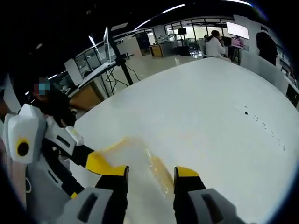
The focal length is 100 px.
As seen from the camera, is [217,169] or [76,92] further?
[76,92]

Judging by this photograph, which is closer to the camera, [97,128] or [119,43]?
[97,128]

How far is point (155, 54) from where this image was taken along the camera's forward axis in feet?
13.622

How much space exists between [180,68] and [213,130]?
45.4 centimetres

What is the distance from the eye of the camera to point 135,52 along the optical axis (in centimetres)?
475.4

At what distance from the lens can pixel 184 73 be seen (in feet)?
1.491

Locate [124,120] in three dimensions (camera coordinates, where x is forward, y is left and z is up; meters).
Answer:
(0.320, 0.088, -0.005)

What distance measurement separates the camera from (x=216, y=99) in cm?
26.9

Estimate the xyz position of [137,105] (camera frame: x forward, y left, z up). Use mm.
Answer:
(357, 47, 50)

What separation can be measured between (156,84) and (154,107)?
16.4cm

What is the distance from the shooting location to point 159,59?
142.90 inches

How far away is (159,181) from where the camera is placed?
0.164 m

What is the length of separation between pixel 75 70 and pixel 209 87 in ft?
19.331

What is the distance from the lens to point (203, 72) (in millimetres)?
425

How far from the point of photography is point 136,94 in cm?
42.1

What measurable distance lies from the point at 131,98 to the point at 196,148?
31.8 cm

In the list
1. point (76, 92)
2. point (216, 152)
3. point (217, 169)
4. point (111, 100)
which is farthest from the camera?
point (76, 92)
